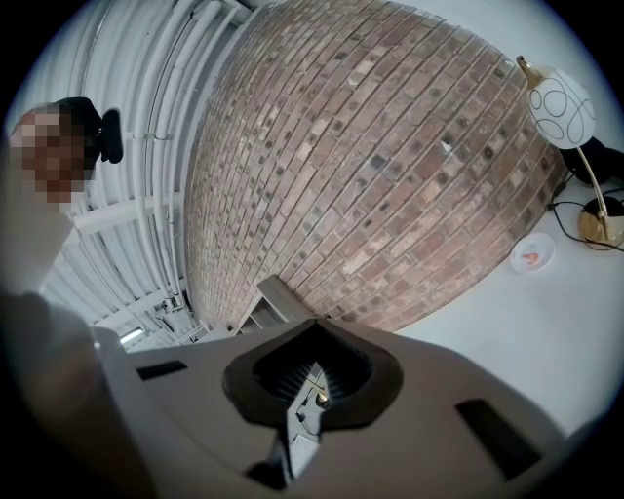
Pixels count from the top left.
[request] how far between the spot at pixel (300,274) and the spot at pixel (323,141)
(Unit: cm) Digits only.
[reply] 53.6
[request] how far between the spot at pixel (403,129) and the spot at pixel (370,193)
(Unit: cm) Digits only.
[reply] 21.7
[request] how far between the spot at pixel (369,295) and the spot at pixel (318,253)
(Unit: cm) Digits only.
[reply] 25.6
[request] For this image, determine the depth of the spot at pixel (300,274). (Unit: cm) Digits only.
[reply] 65.9
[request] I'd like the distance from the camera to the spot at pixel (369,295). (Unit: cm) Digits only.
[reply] 53.4
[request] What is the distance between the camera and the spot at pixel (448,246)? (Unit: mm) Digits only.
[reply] 357
